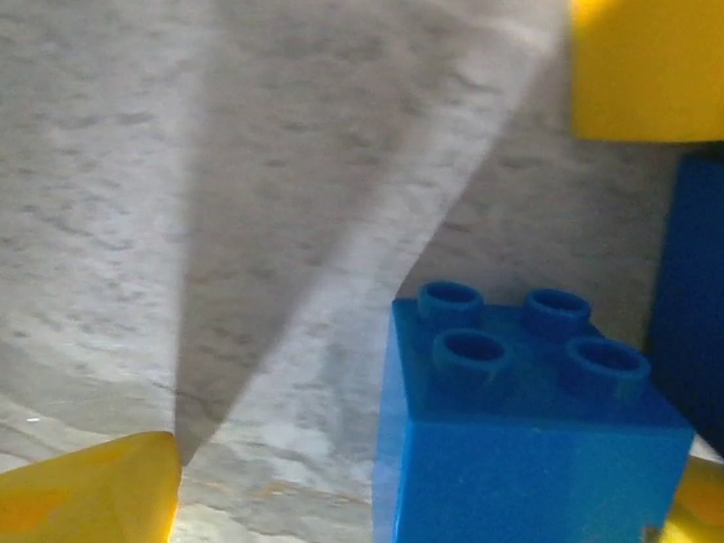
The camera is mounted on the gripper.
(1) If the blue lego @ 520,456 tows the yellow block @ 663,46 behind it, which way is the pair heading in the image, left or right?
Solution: left
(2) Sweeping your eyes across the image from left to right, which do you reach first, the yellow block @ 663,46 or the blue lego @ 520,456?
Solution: the blue lego
